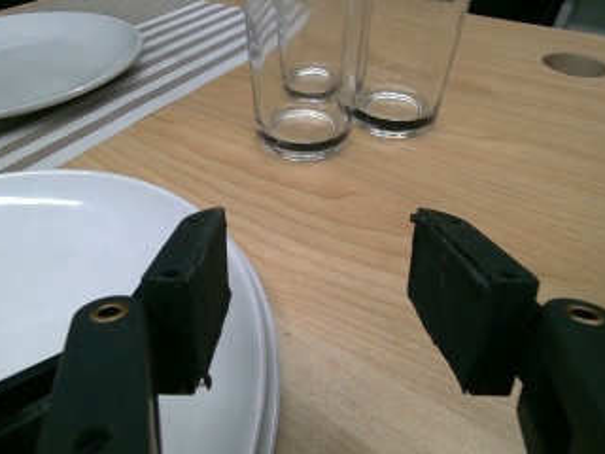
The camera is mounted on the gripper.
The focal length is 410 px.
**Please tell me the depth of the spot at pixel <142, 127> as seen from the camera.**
262 mm.

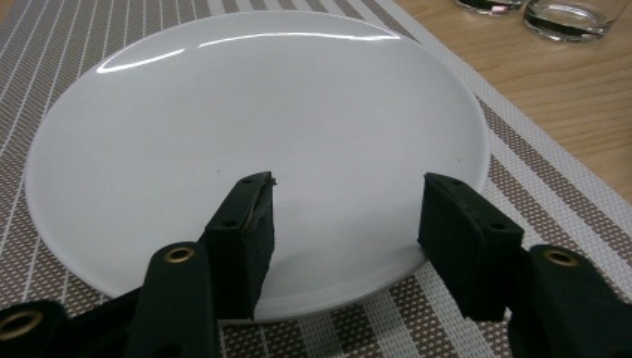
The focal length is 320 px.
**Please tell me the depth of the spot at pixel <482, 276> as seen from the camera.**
64 mm.

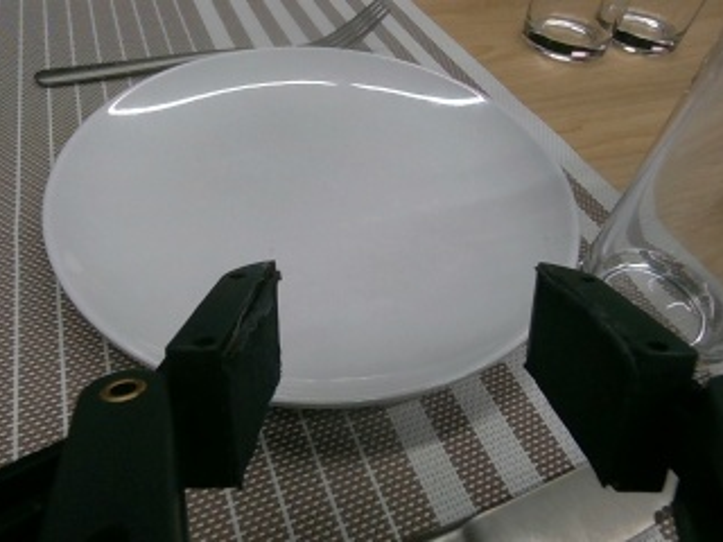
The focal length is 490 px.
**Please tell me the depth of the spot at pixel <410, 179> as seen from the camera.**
218 mm.

